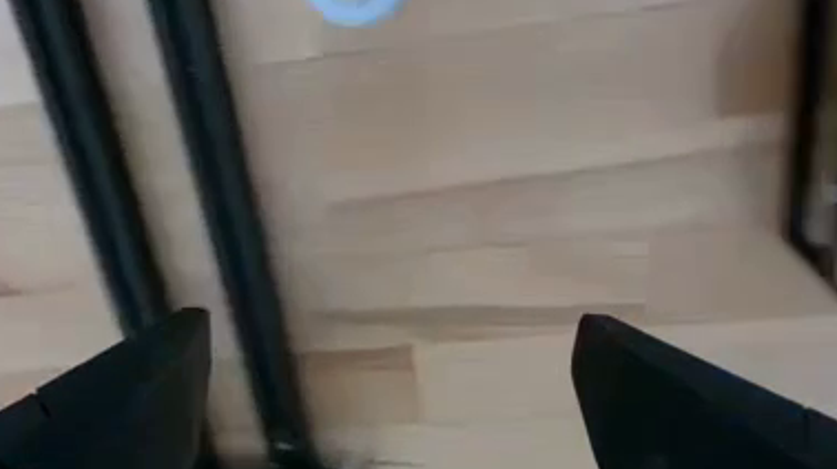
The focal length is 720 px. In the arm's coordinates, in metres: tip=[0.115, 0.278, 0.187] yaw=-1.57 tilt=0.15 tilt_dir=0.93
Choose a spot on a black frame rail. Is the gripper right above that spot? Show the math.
Black frame rail: pixel (822, 138)
Spot straight below the gripper: (414, 146)
Error right in the image ≈ 0.150 m
Error up in the image ≈ 0.008 m
Image right, in the arm's axes = (cos(yaw), sin(yaw)) = (cos(-1.57), sin(-1.57)) = (0.001, -1.000)
Image up, in the arm's axes = (-sin(yaw), cos(yaw)) = (1.000, 0.001)
Move = error right × image right + error up × image up = 0.150 × (0.001, -1.000) + 0.008 × (1.000, 0.001) = (0.008, -0.150) m
New position = tip + move = (0.115, 0.278) + (0.008, -0.150) = (0.123, 0.128) m
Length of the move = √(0.008² + (-0.150)²) = 0.150 m
Lined up (within 0.02 m)? 0.150 ≥ 0.02, so no
